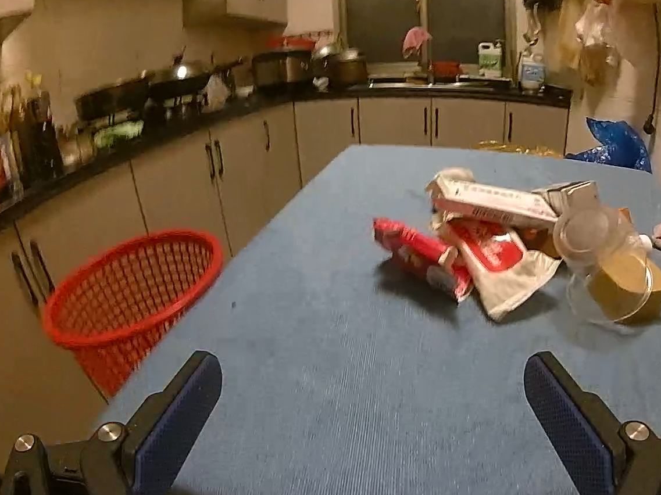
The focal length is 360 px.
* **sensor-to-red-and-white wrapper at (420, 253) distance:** 25.0 cm
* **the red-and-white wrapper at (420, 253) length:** 8.9 cm
